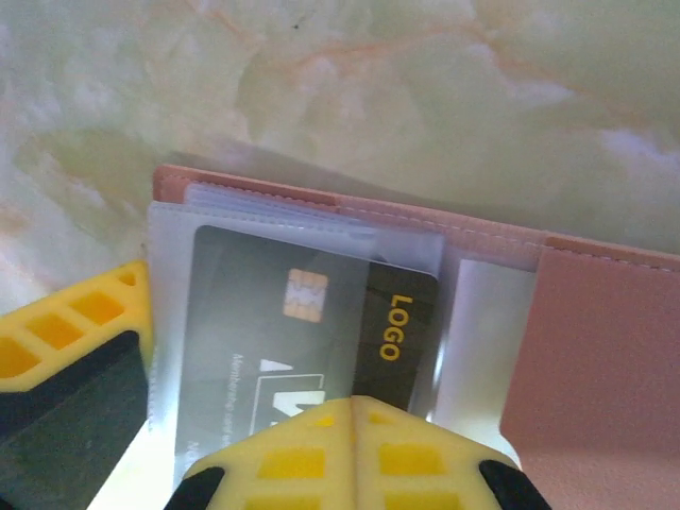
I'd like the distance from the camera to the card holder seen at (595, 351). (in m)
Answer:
0.078 metres
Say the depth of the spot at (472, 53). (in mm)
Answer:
82 millimetres
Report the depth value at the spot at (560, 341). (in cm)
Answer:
8.0 centimetres
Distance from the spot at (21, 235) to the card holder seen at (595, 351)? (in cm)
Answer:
19.1 centimetres
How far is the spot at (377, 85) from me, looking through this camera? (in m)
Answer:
0.091 metres
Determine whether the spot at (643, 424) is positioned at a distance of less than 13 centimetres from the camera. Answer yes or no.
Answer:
yes
